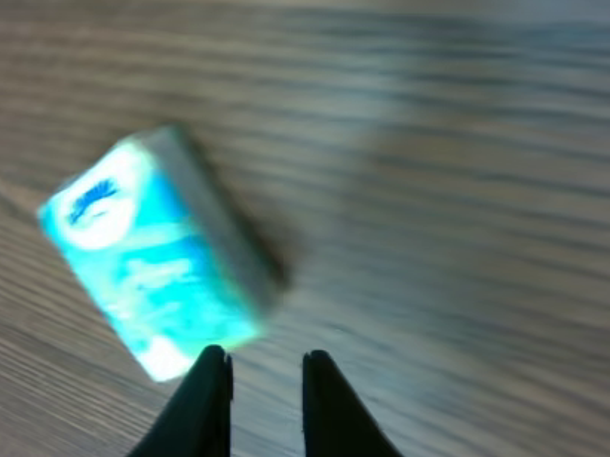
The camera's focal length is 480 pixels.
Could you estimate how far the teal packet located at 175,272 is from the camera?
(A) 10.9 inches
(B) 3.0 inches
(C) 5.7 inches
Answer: (C)
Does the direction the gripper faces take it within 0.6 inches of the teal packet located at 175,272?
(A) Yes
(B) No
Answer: (B)
